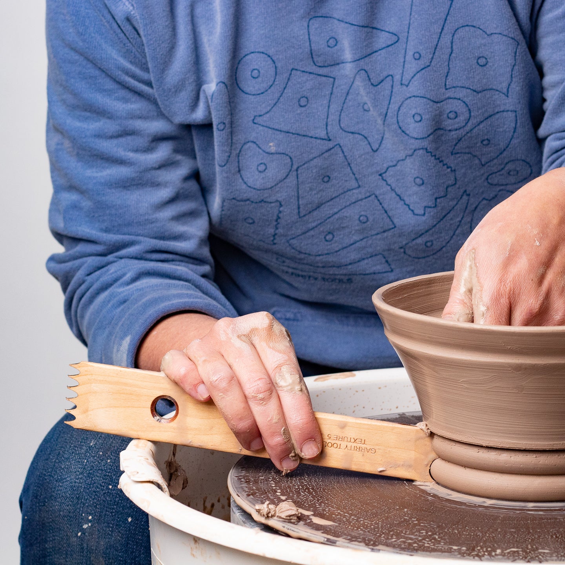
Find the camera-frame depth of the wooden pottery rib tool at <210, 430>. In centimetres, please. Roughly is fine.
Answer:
66 centimetres.
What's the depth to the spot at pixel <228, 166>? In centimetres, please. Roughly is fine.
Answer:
86 centimetres.
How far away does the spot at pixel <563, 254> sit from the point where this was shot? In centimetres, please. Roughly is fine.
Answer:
64 centimetres.
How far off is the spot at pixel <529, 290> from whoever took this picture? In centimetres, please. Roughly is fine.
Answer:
62 centimetres.
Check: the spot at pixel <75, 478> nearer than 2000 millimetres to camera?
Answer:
Yes.
